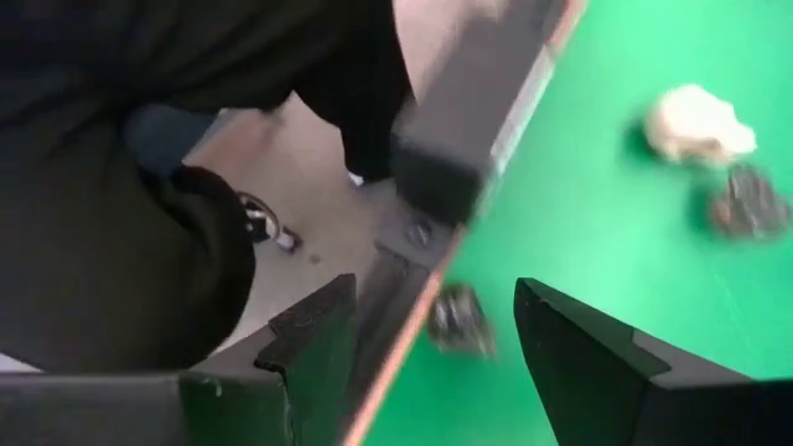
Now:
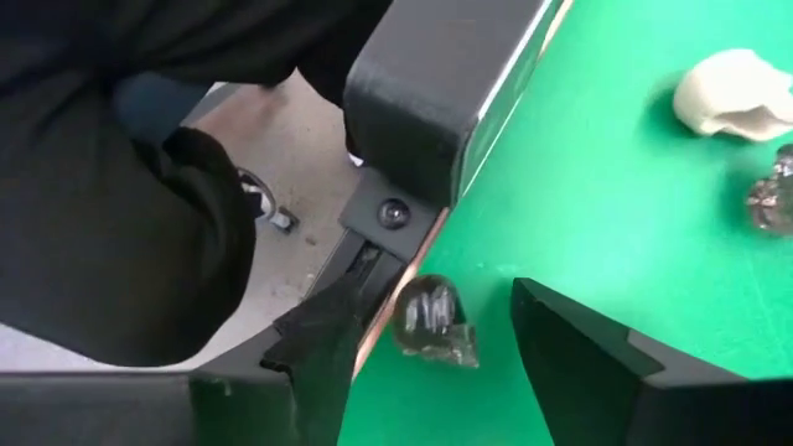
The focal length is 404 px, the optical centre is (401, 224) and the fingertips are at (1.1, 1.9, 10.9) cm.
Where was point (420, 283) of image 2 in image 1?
[446, 289]
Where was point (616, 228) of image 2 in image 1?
[604, 238]
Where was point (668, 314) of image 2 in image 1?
[654, 310]
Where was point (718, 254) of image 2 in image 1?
[691, 259]
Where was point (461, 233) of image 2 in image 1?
[476, 246]
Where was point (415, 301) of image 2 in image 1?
[444, 305]
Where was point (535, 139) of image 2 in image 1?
[532, 163]
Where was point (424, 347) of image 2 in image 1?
[453, 341]
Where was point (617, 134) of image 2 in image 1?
[598, 156]
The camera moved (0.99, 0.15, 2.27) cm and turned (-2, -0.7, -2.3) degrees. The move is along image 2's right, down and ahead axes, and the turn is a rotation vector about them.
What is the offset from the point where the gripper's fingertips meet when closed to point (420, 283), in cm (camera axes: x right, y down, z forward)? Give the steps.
In image 1: (446, 289)
Lens distortion: small
With the camera's turn undone = (446, 289) rotated by (2, 0.7, 2.3) degrees = (448, 277)
Parallax in x = 448 − 420 = 28 px
Pixels from centre = 448 − 401 = 47 px
Depth = (focal length × move right − pixels from centre × move ahead) / parallax = (404 × 0.99 − 47 × 2.27) / 28 = (399.96 − 106.69) / 28 = 293.27 / 28 = 10.5 cm
Right of the camera = (x − centre x) × depth / focal length = (420 − 401) × 10.5 / 404 = 0.5 cm
Down from the camera = (y − centre y) × depth / focal length = (283 − 224) × 10.5 / 404 = 1.5 cm
Offset = (right, down, depth) − fingertips = (0.5, 1.5, 10.5) − (1.1, 1.9, 10.9) = (-0.6, -0.4, -0.4) cm
If I closed now, would that point be between the fingertips? yes
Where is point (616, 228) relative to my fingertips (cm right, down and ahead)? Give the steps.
In image 1: (604, 238)
Lens distortion: small
With the camera's turn undone = (604, 238) rotated by (2, 0.7, 2.3) degrees = (610, 232)
Parallax in x = 610 − 616 = -6 px, too small to triangulate
Estimated depth ≈ 11.6 cm
Right of the camera = (x − centre x) × depth / focal length = (616 − 401) × 11.6 / 404 = 6.2 cm
Down from the camera = (y − centre y) × depth / focal length = (228 − 224) × 11.6 / 404 = 0.1 cm
Offset = (right, down, depth) − fingertips = (6.2, 0.1, 11.6) − (1.1, 1.9, 10.9) = (5.1, -1.8, 0.7) cm
If I closed now, would that point be between the fingertips? no
